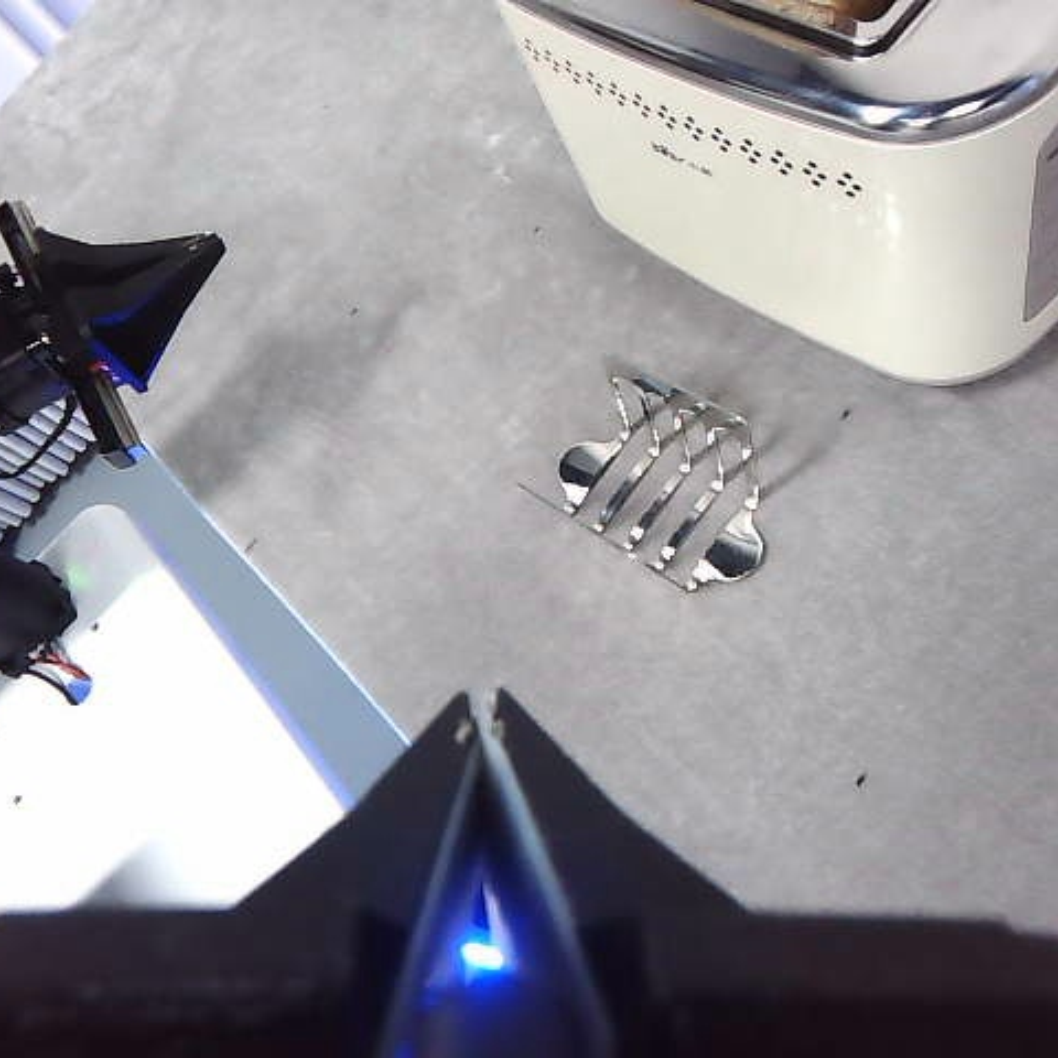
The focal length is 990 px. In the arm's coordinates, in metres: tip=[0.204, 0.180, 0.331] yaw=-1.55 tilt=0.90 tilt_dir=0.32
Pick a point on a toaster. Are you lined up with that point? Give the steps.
Toaster: at (909, 177)
Where the gripper would land if lowered vertically: (761, 951)
Offset right in the image: about 0.088 m
Offset up in the image: about 0.211 m
Image right, in the arm's axes = (cos(yaw), sin(yaw)) = (cos(-1.55), sin(-1.55)) = (0.021, -1.000)
Image up, in the arm's axes = (-sin(yaw), cos(yaw)) = (1.000, 0.021)
Move = offset right * image right + offset up * image up = 0.088 * (0.021, -1.000) + 0.211 * (1.000, 0.021) = (0.213, -0.084) m
Target = tip + move = (0.204, 0.180) + (0.213, -0.084) = (0.417, 0.096) m
Length of the move = sqrt(0.213^2 + (-0.084)^2) = 0.229 m
Lined up (within 0.02 m)? 0.229 >= 0.02, so no
